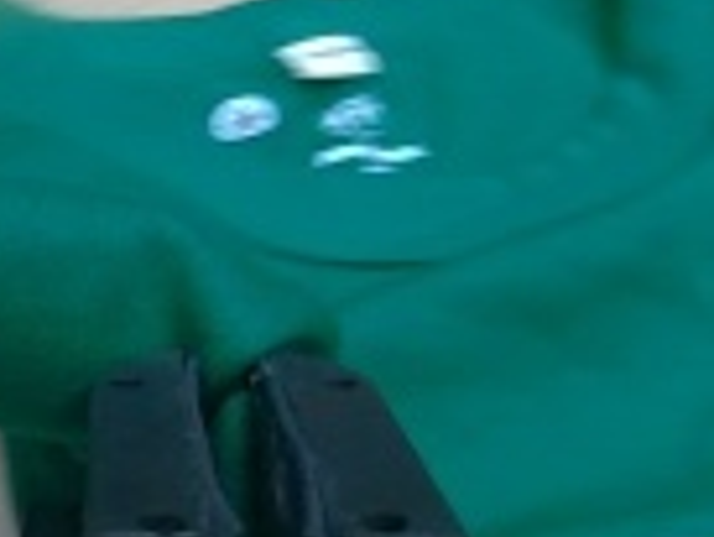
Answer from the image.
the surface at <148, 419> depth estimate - 9.5 centimetres
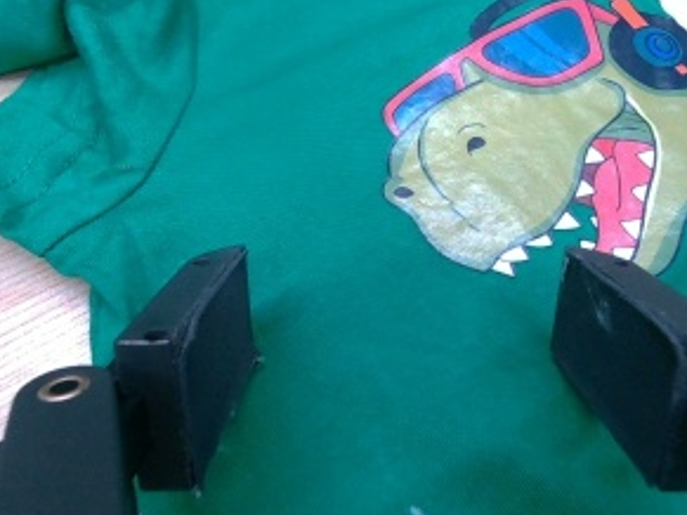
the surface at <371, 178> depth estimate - 12.3 centimetres
